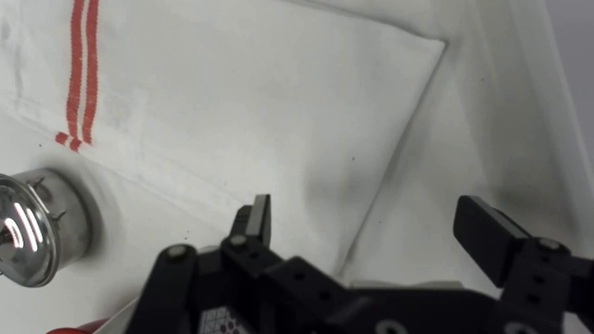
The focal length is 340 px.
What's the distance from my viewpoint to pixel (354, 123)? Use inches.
Looks like 7 inches.
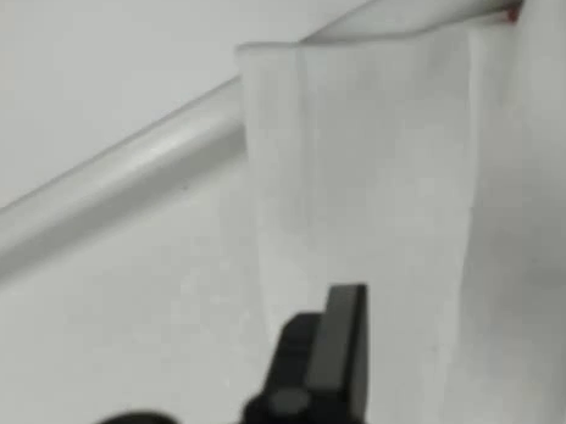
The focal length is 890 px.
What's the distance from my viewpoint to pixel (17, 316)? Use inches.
Looks like 14 inches.
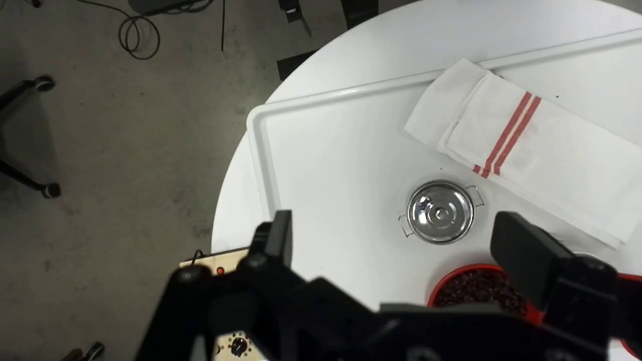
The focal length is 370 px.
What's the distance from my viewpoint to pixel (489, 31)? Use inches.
Looks like 23 inches.
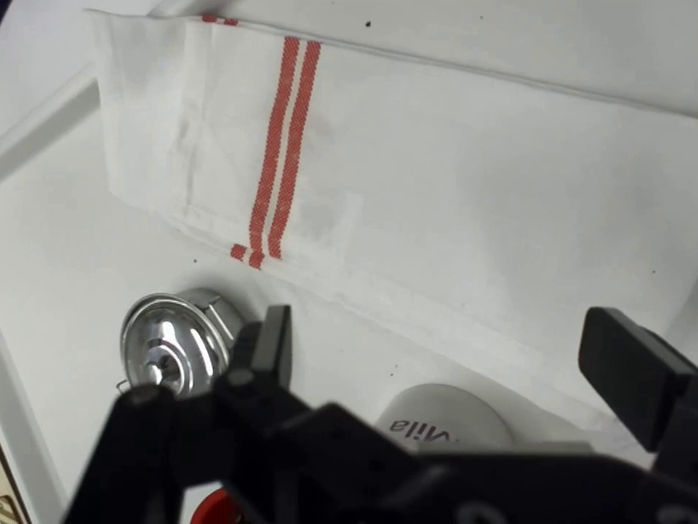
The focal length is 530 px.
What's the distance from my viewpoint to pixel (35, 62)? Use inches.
Looks like 17 inches.
